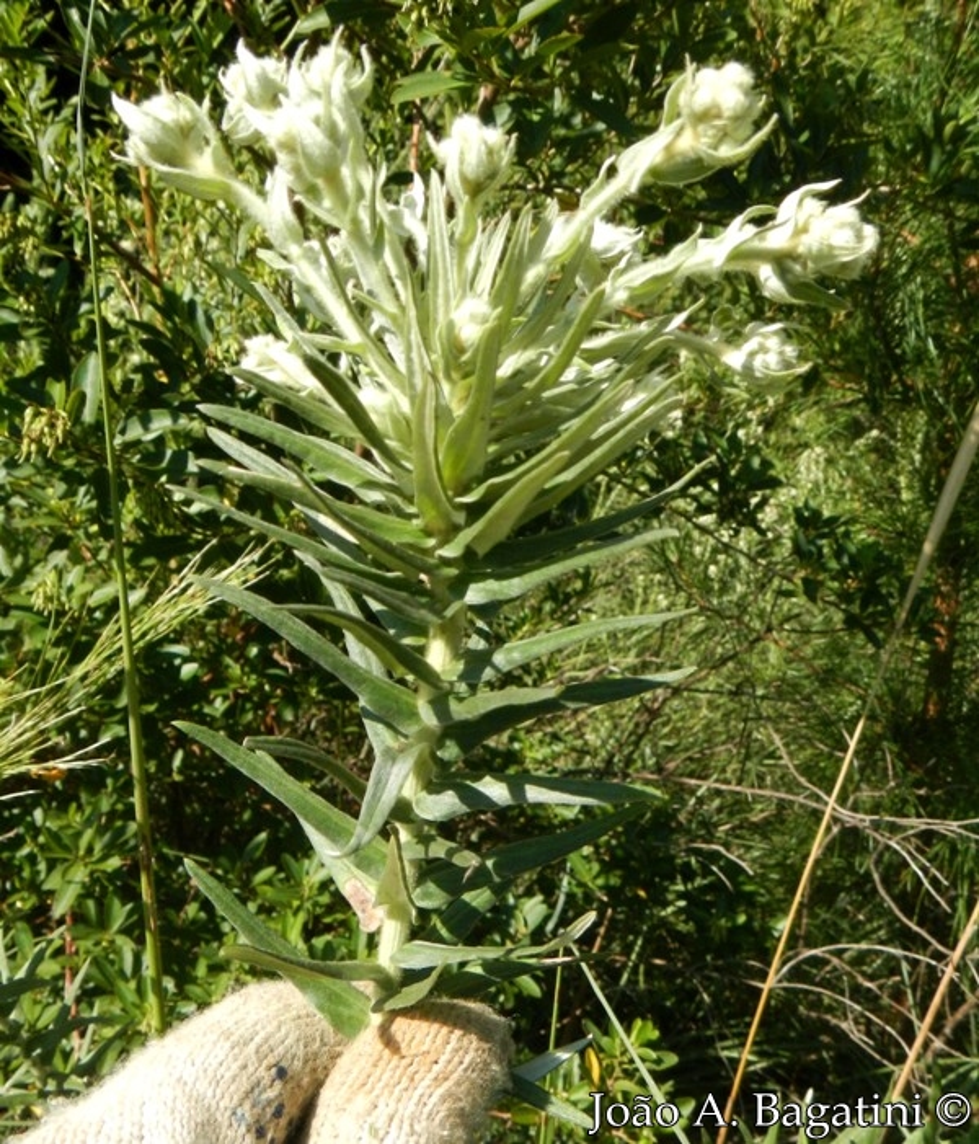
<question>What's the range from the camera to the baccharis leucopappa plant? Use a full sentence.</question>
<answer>The camera sees the baccharis leucopappa plant at a depth of 35.6 cm.</answer>
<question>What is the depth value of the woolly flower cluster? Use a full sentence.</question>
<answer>The woolly flower cluster sits 37.2 cm from the camera.</answer>
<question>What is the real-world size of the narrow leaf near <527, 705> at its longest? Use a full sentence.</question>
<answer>Judging from the image, the narrow leaf near <527, 705> is about 4.4 cm long.</answer>
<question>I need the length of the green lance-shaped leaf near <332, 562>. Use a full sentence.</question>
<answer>At its longest, the green lance-shaped leaf near <332, 562> measures roughly 4.9 cm.</answer>
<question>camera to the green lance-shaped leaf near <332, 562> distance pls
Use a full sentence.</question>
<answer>The green lance-shaped leaf near <332, 562> is at a depth of 34.8 cm.</answer>
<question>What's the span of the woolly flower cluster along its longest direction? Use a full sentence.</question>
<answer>The real-world length of the woolly flower cluster comes to approximately 12.5 cm.</answer>
